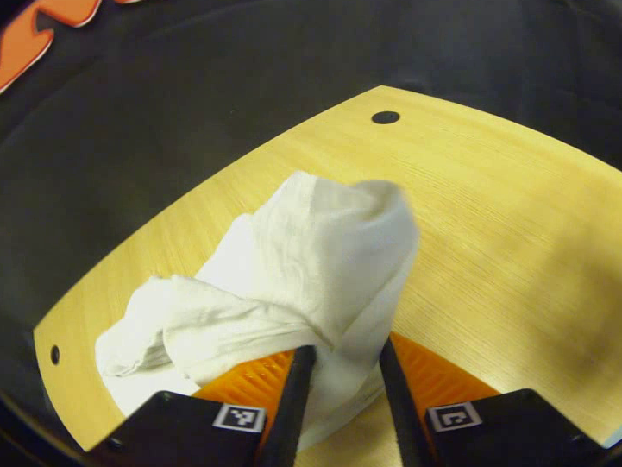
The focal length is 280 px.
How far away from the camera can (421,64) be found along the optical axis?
1.642 ft

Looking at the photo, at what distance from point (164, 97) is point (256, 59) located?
0.169 metres

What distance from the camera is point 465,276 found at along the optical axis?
246 millimetres

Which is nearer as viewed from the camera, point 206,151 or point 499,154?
point 499,154

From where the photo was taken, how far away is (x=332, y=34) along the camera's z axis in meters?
0.392

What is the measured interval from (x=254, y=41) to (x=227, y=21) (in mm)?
68

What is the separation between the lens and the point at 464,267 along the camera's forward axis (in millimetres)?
252

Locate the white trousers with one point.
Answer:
(299,275)

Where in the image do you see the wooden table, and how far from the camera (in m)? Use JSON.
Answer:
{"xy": [524, 232], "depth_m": 0.246}

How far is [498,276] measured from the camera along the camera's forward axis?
23.2cm

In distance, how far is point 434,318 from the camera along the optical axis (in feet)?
0.759

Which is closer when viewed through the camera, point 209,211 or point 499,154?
point 499,154

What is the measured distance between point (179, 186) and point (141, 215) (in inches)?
3.96

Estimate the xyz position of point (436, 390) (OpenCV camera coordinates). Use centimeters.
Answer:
(4.2, 6.5, 7.6)

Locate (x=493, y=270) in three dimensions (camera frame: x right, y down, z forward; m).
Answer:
(0.186, 0.047, 0.238)

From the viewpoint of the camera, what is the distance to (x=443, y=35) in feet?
1.304

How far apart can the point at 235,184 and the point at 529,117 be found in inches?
29.57

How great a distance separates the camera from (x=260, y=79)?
41.2 cm

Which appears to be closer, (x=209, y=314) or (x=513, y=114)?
(x=209, y=314)
